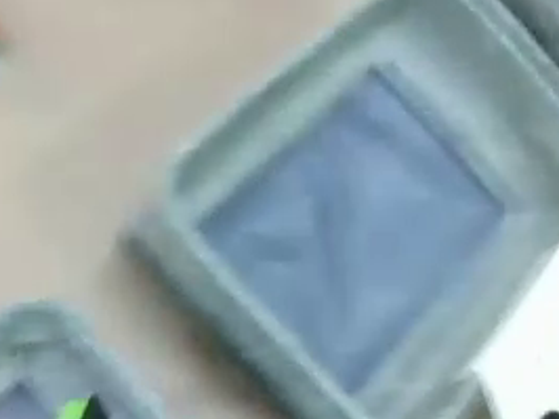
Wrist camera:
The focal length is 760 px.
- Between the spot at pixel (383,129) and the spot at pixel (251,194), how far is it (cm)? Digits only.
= 12.1
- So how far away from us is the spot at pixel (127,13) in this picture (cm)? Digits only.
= 56.6
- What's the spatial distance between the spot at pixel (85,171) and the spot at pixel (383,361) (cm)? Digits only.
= 24.1
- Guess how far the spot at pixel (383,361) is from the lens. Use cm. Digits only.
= 50.8
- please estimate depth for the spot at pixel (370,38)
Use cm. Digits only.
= 56.9
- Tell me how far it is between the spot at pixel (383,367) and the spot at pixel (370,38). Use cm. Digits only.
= 24.5
